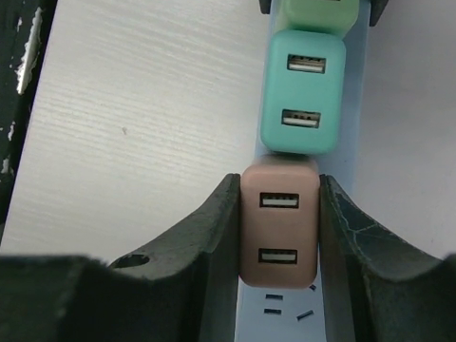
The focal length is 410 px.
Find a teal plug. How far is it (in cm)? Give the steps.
Position in the image: (304, 77)
Edge pixels: (297, 153), (307, 32)
Apparent size = sqrt((307 - 297)^2 + (153 - 32)^2) = 121 px
Physical size: about 3.9 cm
Depth = focal length * physical size / apparent size = 410 * 3.9 / 121 = 13.2 cm
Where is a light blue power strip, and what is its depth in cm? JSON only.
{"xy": [281, 337], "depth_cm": 16.6}
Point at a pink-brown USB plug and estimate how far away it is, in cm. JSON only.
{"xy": [281, 179], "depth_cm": 12.7}
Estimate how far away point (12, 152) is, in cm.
22.7
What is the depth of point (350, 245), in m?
0.083
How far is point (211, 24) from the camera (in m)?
0.222
